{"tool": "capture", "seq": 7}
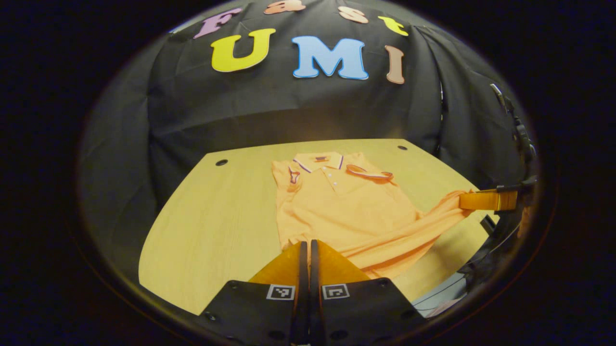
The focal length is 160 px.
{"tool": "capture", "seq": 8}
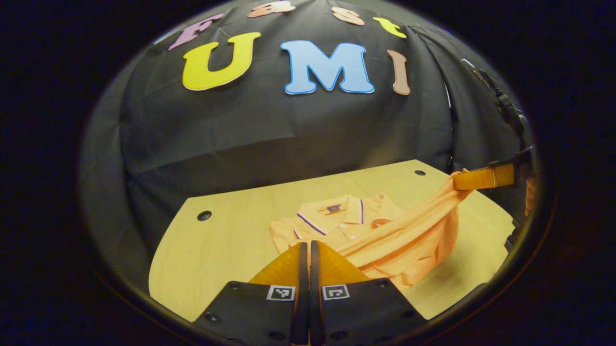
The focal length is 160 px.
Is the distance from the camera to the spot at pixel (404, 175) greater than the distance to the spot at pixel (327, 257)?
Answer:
Yes.
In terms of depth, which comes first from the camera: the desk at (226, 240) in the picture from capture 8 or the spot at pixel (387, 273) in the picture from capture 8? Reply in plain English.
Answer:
The closer one is the spot at pixel (387, 273) in the picture from capture 8.
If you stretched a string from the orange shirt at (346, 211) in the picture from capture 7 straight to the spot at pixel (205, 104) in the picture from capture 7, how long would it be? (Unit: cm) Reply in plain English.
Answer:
Roughly 87.3cm.
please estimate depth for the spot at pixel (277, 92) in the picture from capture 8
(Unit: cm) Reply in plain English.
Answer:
50.9cm from the camera.
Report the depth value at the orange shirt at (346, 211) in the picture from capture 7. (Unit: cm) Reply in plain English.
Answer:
The camera is 33.0cm from the orange shirt at (346, 211) in the picture from capture 7.
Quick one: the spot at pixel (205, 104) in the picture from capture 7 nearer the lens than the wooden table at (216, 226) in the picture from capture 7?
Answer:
No.
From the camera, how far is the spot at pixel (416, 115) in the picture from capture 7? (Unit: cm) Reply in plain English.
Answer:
65.8cm.
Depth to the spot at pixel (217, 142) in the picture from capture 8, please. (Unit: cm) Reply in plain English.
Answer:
The camera is 52.4cm from the spot at pixel (217, 142) in the picture from capture 8.
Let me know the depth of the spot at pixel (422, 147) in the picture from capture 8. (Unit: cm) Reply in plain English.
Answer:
The camera is 63.6cm from the spot at pixel (422, 147) in the picture from capture 8.
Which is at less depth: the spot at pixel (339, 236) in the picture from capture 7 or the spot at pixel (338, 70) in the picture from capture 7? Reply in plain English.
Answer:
The spot at pixel (339, 236) in the picture from capture 7 is in front.
